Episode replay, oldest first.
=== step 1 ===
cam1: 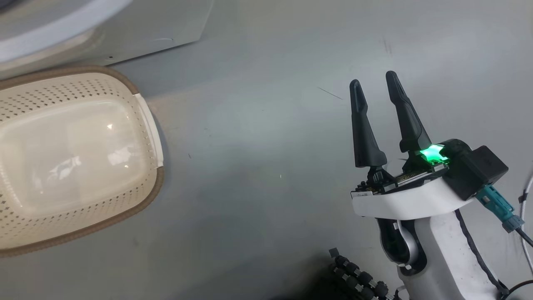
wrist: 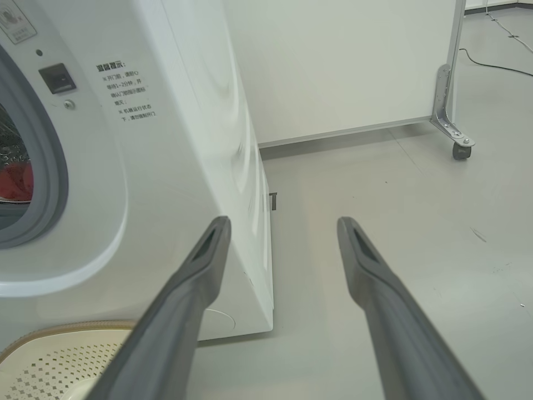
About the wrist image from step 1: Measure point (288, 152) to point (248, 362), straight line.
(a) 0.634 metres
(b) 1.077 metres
a

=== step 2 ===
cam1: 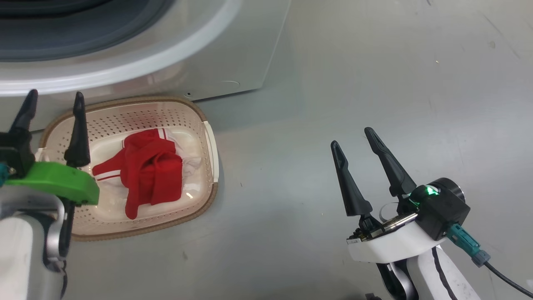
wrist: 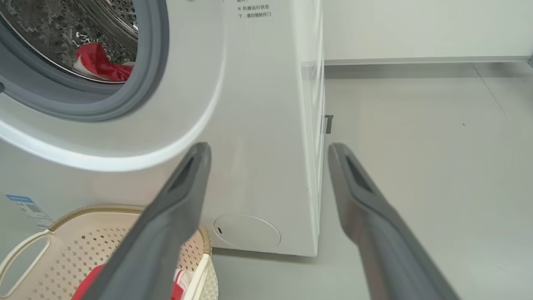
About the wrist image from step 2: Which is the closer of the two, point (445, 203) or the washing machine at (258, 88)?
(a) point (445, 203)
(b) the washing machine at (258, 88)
b

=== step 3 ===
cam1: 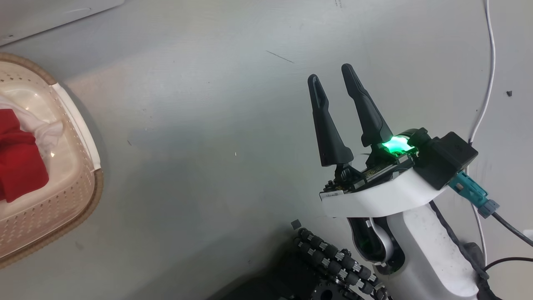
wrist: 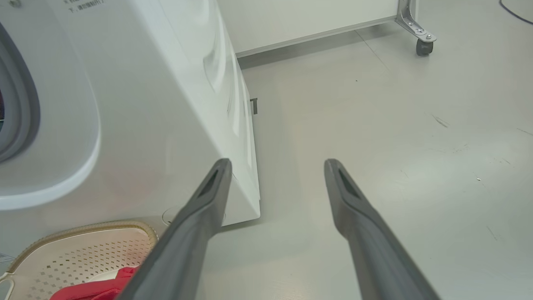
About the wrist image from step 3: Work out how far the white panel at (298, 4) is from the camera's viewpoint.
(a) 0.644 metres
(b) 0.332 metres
a

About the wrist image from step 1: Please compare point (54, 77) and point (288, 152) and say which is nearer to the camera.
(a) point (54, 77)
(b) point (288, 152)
a

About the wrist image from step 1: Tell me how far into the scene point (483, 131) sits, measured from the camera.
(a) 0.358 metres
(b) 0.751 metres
b

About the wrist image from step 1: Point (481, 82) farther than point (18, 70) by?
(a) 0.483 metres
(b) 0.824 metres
b

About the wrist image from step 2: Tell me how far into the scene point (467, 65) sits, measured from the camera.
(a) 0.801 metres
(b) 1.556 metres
a

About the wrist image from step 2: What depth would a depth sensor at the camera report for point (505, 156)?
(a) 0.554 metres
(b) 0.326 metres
a

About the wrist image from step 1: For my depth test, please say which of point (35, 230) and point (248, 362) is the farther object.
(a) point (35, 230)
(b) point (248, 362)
b

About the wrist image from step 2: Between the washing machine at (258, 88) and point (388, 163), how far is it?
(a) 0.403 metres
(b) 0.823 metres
a

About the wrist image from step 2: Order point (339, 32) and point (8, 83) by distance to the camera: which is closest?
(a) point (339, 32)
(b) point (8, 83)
b

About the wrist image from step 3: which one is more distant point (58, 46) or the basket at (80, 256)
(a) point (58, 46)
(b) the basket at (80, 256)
b

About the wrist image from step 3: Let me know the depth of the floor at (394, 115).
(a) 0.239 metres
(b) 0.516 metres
b

